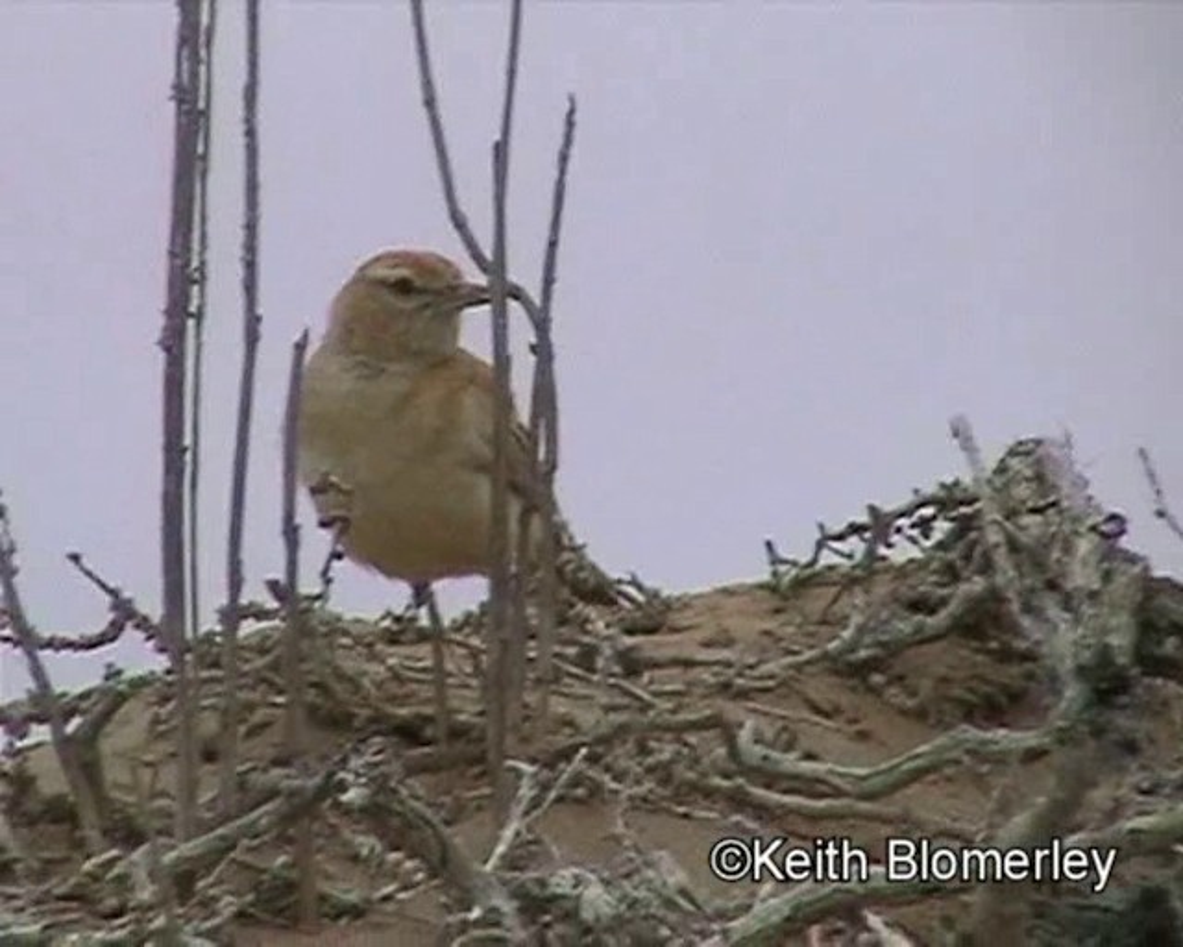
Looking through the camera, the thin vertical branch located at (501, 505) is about 98 cm away.
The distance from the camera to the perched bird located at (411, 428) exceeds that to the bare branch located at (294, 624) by 17 cm.
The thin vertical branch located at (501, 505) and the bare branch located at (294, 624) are 6 cm apart.
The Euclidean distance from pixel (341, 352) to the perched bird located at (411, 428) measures 5 cm.
